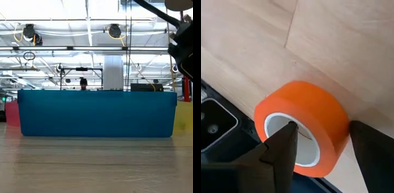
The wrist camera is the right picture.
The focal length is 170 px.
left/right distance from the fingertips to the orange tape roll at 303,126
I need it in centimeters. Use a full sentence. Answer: Measured sideways from the fingers, the position of the orange tape roll at 303,126 is 1.3 centimeters left.
